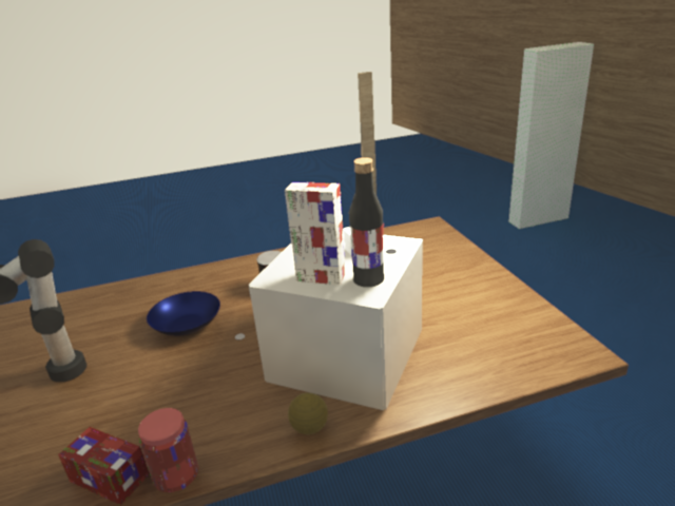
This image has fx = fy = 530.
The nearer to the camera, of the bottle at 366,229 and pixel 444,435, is the bottle at 366,229.
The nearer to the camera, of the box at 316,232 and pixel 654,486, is the box at 316,232.
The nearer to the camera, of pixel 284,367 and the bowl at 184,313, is pixel 284,367.
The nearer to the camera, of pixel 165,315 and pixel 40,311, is pixel 40,311.
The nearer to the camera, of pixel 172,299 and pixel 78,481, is pixel 78,481.
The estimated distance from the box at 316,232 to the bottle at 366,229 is 9 cm.
